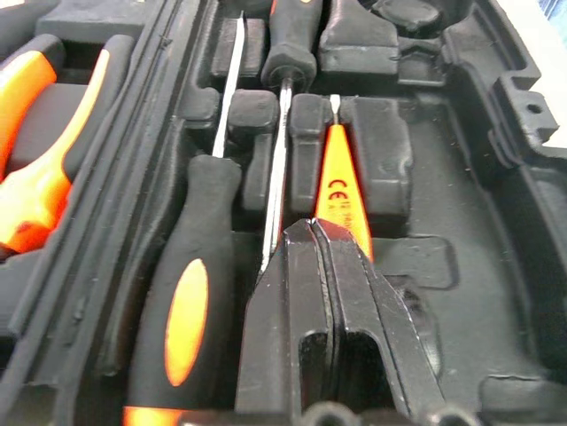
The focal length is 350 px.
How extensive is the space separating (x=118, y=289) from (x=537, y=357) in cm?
12.1

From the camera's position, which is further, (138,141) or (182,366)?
(138,141)

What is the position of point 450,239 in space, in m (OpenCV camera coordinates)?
(0.059, 0.009, 0.122)

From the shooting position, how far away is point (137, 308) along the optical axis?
0.307 ft

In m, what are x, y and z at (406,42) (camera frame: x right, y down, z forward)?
(0.057, -0.080, 0.161)

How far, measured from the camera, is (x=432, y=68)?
0.518ft

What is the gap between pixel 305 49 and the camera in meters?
0.148

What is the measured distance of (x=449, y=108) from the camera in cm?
15.3

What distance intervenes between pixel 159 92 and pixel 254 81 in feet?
0.143

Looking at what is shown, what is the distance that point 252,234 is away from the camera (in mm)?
115

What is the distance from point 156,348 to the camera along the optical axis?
8.3 cm

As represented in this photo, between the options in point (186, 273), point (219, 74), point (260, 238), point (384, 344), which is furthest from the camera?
point (219, 74)

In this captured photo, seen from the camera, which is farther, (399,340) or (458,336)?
(458,336)

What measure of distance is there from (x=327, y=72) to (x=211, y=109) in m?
0.055

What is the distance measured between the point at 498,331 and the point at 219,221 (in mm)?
91

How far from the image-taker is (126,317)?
9.1cm

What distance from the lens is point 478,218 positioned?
12.7 cm

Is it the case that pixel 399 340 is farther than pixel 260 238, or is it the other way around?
pixel 260 238

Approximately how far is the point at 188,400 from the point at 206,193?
0.190 ft

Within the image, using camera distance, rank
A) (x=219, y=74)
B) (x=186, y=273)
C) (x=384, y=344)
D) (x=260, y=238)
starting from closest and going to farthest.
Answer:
(x=384, y=344), (x=186, y=273), (x=260, y=238), (x=219, y=74)

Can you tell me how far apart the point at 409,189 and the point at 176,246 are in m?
0.075

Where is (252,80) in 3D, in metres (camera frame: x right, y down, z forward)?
(-0.014, -0.058, 0.153)

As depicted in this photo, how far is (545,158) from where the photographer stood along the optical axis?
0.113m
